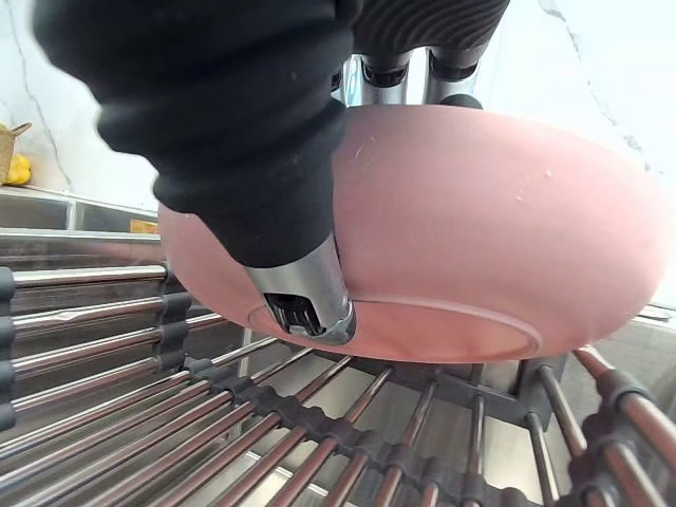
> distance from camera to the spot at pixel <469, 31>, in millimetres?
72 millimetres
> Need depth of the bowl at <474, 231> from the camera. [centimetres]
7 centimetres
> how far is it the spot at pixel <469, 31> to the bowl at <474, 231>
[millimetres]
46 millimetres
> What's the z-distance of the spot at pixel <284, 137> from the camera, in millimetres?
48 millimetres
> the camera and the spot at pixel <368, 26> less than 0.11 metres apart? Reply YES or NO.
YES
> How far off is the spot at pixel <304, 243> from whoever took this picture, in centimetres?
6 centimetres
